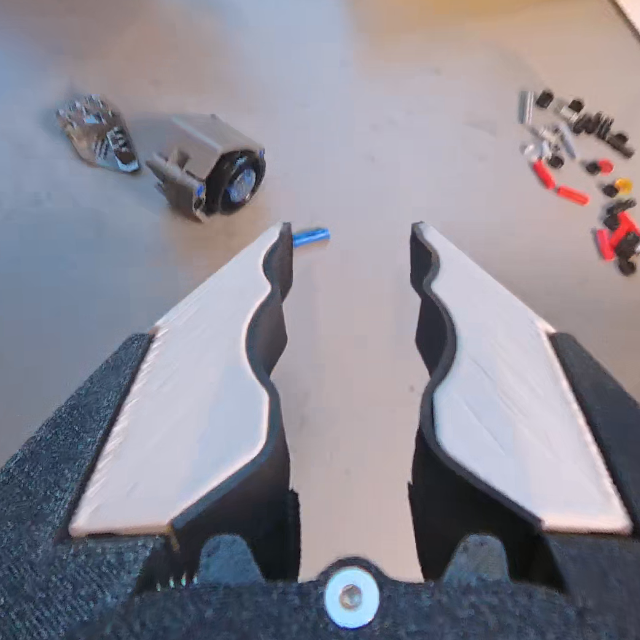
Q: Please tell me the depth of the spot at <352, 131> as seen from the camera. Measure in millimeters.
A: ~247 millimeters
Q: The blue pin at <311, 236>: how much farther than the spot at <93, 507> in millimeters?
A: ~152 millimeters
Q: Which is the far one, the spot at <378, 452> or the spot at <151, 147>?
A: the spot at <151, 147>
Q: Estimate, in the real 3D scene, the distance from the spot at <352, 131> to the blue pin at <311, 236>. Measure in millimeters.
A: ~69 millimeters
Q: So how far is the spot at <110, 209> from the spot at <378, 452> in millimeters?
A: ~155 millimeters
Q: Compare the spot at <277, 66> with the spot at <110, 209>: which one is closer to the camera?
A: the spot at <110, 209>
